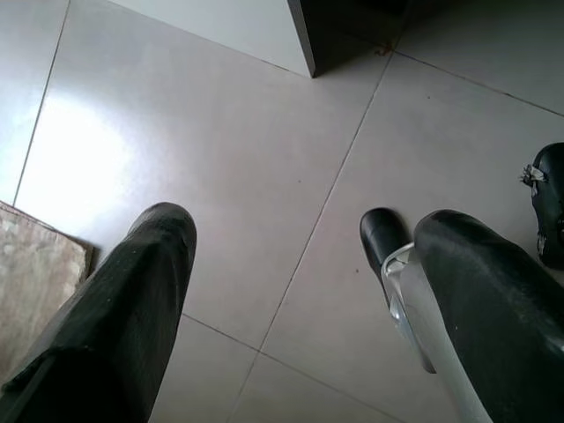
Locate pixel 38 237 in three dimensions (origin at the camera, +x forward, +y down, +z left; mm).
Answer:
(720, 54, 495)

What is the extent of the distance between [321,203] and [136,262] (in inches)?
22.76

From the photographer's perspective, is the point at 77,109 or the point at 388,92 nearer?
the point at 388,92

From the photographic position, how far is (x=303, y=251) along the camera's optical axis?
0.65 metres

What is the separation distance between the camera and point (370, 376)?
658 mm

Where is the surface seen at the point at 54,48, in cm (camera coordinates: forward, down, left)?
(67.9, -30.7, 43.6)

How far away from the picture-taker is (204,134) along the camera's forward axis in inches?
25.65

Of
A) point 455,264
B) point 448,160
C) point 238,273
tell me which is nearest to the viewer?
point 455,264

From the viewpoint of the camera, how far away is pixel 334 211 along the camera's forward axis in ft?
2.09

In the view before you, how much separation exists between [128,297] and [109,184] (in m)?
0.70

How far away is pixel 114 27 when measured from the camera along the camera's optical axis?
0.65 meters

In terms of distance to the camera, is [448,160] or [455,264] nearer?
[455,264]

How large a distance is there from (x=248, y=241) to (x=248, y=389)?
0.30m

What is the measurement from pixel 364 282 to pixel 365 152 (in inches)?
9.00

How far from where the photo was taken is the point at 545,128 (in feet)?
1.85

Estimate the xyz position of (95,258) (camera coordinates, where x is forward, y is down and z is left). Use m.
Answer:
(0.713, 0.095, 0.375)

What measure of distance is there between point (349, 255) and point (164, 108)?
42.8 centimetres

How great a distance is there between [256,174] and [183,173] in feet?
0.45

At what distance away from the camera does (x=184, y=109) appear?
65.1cm

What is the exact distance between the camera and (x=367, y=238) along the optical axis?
1.995ft

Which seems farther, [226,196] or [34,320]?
[34,320]

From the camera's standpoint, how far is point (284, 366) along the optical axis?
26.86 inches

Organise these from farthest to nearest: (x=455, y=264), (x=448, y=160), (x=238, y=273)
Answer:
(x=238, y=273) → (x=448, y=160) → (x=455, y=264)
